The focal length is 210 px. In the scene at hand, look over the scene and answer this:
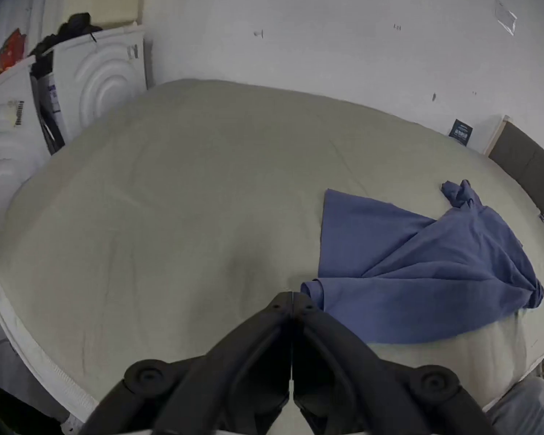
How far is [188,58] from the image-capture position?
0.812 metres

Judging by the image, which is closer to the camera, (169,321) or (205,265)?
(169,321)

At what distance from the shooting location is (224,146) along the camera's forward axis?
0.399 metres

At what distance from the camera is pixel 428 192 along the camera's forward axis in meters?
0.374

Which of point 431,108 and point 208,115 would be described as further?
point 431,108

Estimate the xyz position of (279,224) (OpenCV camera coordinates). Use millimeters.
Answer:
(11, 10, 281)

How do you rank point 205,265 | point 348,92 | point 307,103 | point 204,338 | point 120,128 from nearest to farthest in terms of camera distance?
point 204,338
point 205,265
point 120,128
point 307,103
point 348,92

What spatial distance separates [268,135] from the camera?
45.0cm

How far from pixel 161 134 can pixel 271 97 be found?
0.448 metres

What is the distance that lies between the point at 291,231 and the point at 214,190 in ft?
0.441

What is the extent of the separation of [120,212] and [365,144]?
1.839ft

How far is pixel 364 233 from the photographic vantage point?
28.3 centimetres

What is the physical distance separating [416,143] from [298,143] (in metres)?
0.491

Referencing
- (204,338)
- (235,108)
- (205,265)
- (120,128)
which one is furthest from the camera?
(235,108)

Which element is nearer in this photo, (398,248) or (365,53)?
(398,248)

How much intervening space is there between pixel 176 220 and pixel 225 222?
0.069 meters

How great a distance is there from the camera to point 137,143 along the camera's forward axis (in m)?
0.388

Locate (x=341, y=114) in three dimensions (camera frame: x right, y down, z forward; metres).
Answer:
(0.241, -0.370, 0.650)

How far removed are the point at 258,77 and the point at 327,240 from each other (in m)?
0.952

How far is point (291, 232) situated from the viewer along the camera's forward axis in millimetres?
274

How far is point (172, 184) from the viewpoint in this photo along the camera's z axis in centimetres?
31.3

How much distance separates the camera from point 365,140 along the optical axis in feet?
1.659

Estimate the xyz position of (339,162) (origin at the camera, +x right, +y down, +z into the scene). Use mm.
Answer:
(137, -113, 399)
